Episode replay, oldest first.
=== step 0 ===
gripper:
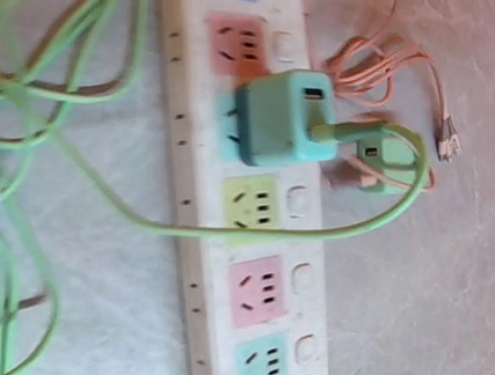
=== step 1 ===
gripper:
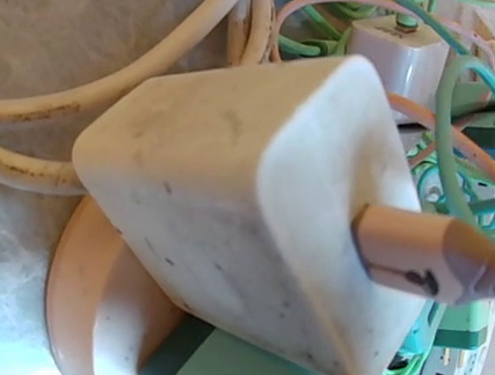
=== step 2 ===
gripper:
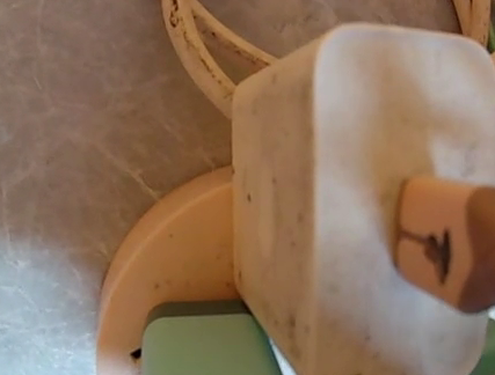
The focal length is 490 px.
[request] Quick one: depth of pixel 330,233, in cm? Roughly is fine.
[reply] 6
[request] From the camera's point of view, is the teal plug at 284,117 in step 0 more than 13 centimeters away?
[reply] yes
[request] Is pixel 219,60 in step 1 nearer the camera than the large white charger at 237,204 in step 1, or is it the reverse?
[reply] large white charger at 237,204 in step 1
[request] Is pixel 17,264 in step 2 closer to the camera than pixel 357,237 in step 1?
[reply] no
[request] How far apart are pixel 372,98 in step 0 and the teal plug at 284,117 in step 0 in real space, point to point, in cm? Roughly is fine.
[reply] 16
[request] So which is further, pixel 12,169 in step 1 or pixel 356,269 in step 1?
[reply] pixel 12,169 in step 1
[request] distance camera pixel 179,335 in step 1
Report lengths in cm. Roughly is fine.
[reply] 11
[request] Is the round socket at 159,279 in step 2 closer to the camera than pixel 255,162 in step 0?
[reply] yes
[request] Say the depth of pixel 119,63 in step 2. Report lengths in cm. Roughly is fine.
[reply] 13
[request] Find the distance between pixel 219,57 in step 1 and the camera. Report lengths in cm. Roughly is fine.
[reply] 15
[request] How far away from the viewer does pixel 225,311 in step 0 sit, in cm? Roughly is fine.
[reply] 24
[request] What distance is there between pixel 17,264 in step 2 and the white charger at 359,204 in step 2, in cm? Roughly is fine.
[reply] 11
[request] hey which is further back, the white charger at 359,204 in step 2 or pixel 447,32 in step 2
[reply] pixel 447,32 in step 2
